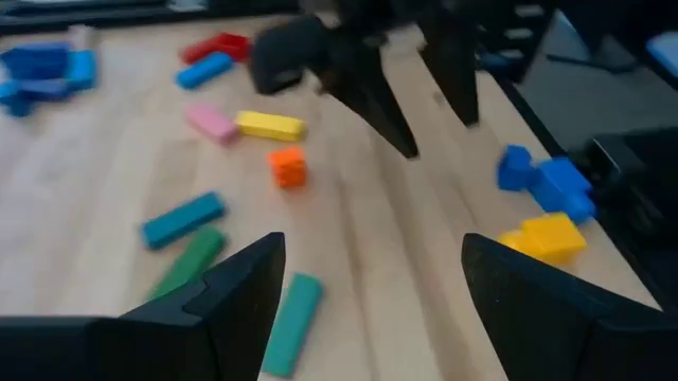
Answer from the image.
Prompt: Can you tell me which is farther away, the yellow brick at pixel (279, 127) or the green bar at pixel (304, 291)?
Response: The yellow brick

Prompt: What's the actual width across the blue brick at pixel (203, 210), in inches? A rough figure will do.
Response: 1 inch

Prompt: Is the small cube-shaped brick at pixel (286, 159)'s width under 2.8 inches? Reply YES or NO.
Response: YES

